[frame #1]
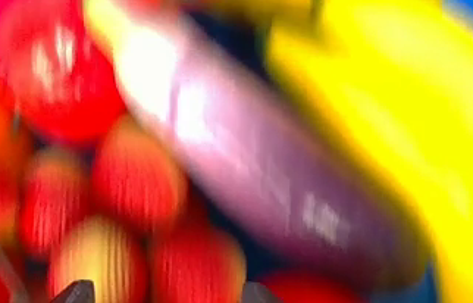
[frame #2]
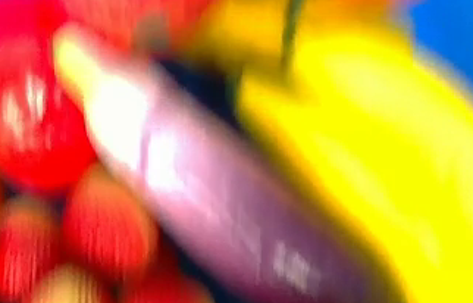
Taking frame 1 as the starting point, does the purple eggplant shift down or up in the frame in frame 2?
Down.
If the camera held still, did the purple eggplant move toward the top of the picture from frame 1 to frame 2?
No.
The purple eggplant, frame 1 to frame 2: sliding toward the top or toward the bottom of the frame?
Toward the bottom.
